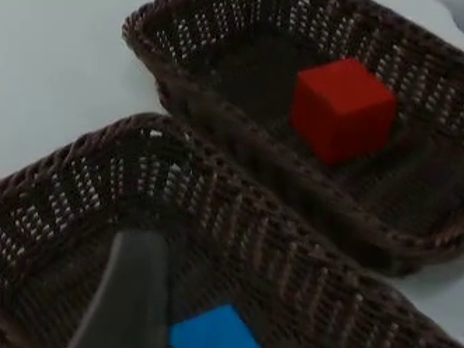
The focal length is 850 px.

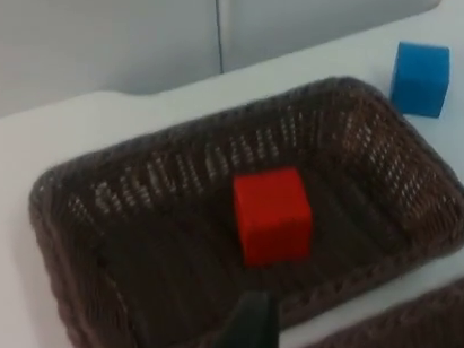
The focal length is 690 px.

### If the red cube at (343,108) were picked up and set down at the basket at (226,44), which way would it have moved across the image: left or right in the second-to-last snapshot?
left

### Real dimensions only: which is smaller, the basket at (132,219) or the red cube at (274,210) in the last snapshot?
the red cube

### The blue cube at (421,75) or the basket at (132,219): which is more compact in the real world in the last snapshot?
the blue cube

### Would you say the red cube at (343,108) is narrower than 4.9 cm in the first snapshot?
no

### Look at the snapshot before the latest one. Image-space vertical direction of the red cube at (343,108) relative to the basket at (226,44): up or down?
down

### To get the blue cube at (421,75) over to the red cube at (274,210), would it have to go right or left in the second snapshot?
left

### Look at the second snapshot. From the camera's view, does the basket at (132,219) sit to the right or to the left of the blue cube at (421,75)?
left

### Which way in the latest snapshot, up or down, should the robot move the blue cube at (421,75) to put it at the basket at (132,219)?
down

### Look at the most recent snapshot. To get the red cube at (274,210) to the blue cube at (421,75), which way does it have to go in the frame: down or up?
up

